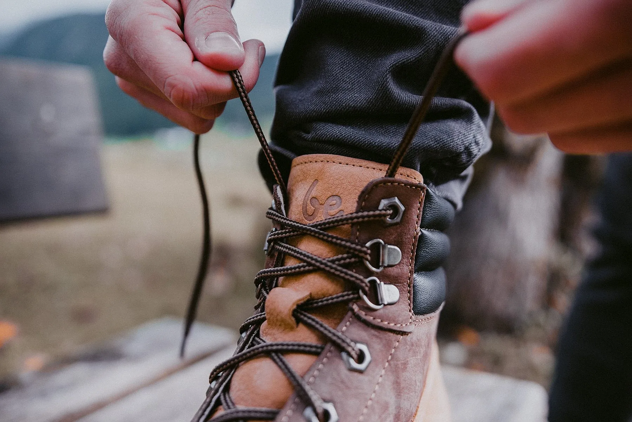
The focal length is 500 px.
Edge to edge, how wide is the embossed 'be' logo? 0.025 meters.
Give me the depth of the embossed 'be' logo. 0.300 meters.
